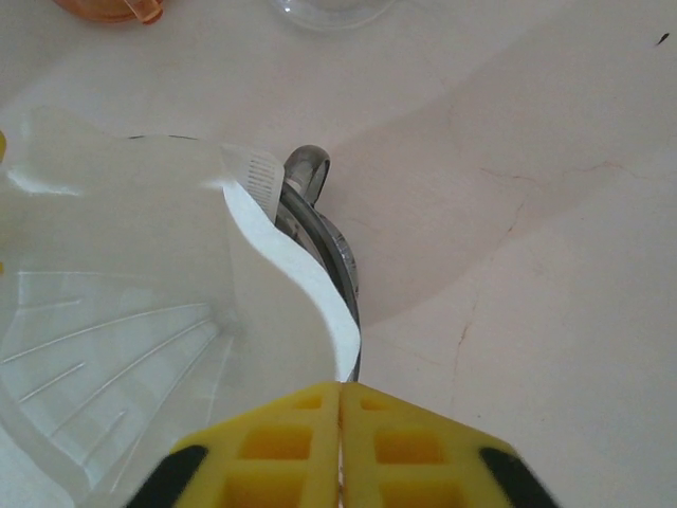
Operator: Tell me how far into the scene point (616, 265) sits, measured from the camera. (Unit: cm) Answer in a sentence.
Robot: The estimated depth of point (616, 265) from the camera is 27.0 cm.
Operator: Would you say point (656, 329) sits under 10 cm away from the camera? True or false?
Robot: False
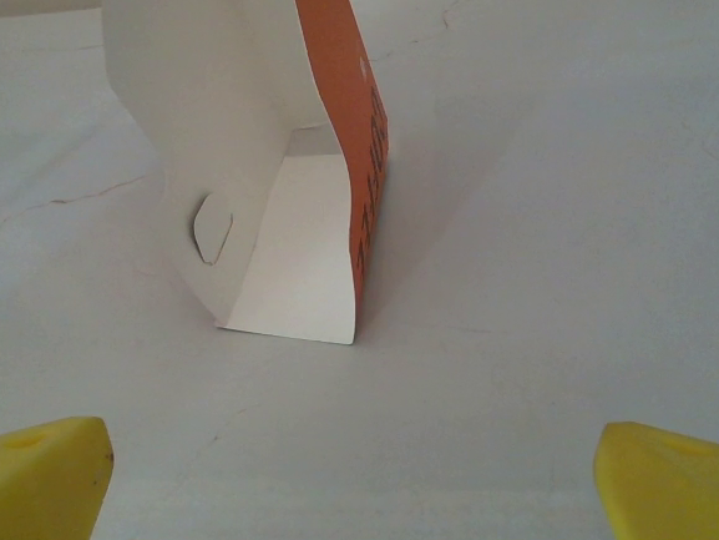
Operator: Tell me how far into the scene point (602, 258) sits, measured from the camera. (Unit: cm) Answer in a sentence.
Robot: The estimated depth of point (602, 258) from the camera is 19.2 cm.
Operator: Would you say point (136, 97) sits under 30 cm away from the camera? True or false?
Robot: True
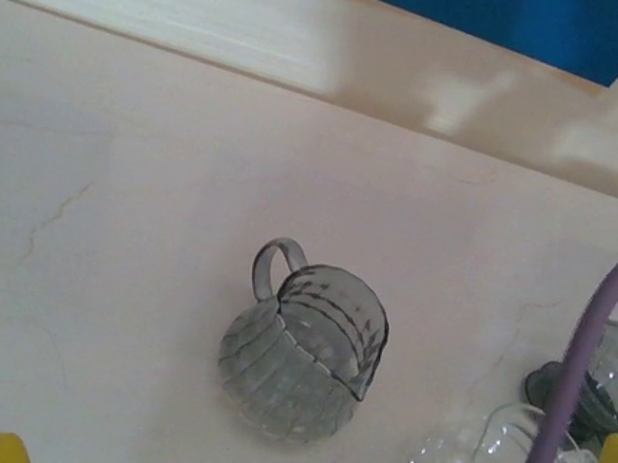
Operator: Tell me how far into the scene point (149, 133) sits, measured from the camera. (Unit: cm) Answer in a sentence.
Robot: The estimated depth of point (149, 133) from the camera is 53.4 cm.
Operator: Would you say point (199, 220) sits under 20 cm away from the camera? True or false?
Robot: False
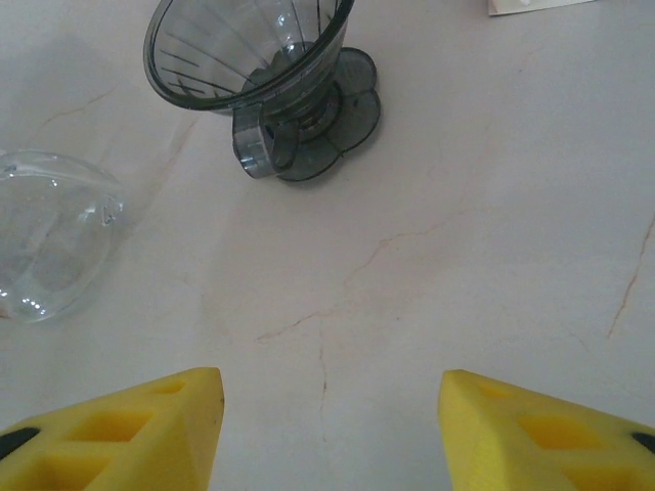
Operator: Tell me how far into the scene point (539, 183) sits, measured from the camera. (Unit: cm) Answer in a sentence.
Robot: The estimated depth of point (539, 183) from the camera is 18.9 cm.
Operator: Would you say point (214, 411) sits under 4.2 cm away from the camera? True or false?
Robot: False
